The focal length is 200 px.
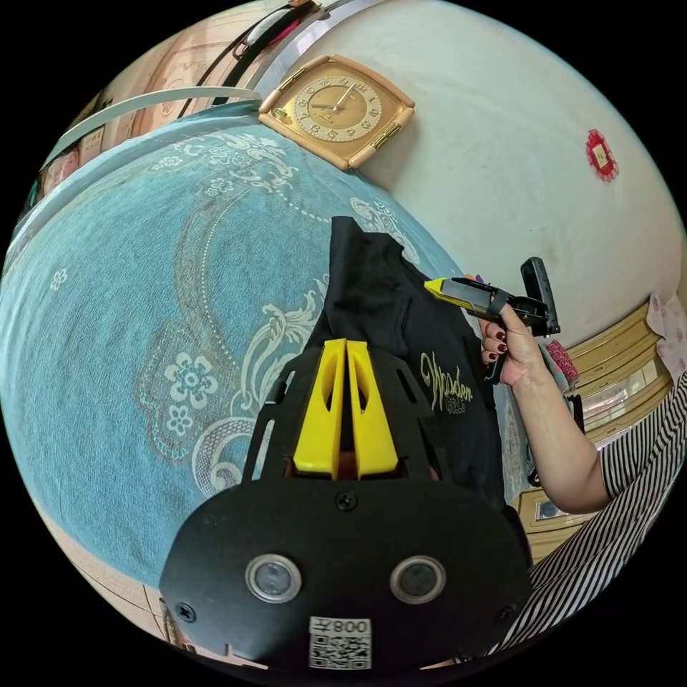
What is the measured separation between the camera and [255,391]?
15.0 cm

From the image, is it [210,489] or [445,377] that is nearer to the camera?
[210,489]

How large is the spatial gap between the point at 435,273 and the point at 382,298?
1.203 ft

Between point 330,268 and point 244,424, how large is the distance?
0.698 feet

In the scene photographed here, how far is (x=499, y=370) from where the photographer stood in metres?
0.228

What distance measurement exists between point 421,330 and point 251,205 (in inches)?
13.55

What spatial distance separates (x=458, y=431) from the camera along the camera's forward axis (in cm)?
33.0

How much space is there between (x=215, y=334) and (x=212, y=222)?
0.143 m

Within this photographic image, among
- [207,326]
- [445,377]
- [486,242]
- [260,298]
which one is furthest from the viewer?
[486,242]

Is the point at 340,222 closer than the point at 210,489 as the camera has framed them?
No

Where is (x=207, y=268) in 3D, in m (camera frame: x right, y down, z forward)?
(-0.133, -0.078, 0.155)

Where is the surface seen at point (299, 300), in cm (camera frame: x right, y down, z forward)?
(-5.2, -5.5, 21.4)

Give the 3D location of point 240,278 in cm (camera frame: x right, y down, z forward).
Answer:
(-10.5, -7.2, 17.7)

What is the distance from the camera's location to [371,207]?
46.7cm

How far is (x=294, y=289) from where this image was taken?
21.5cm

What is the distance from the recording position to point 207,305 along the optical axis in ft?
0.481

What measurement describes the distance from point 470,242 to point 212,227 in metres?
0.990

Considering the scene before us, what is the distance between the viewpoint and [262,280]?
19.3cm

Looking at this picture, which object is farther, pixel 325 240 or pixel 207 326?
pixel 325 240

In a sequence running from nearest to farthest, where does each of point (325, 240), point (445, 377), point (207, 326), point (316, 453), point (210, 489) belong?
point (316, 453), point (210, 489), point (207, 326), point (325, 240), point (445, 377)

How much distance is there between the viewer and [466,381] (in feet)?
1.382

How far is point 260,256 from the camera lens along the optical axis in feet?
0.658

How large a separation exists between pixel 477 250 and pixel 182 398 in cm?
110.9
